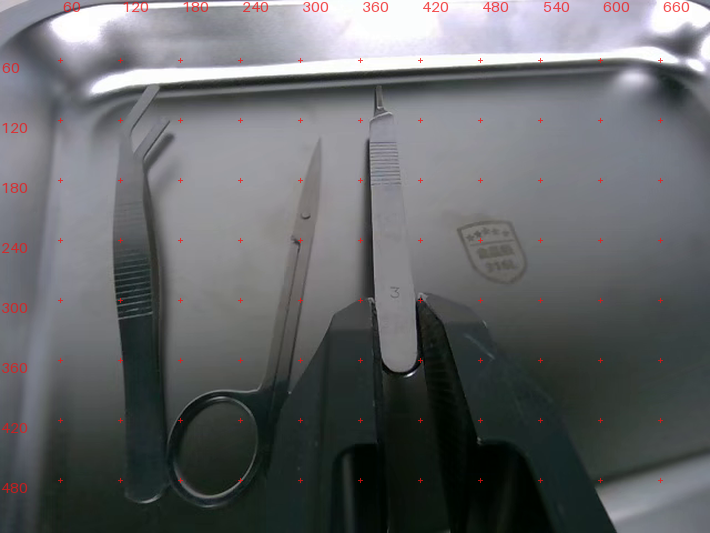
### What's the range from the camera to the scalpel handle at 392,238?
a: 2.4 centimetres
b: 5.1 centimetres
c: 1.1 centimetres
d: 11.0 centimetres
d

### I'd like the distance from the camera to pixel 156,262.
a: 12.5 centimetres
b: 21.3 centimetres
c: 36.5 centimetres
a

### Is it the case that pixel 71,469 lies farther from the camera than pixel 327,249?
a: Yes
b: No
b

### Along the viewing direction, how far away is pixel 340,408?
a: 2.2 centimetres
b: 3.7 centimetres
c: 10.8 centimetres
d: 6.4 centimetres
d

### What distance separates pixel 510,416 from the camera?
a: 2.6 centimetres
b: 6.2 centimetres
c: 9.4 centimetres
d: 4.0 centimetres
b

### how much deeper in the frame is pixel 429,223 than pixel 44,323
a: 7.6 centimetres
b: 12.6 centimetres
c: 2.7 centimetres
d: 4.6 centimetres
c

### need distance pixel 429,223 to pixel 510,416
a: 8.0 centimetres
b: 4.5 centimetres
a

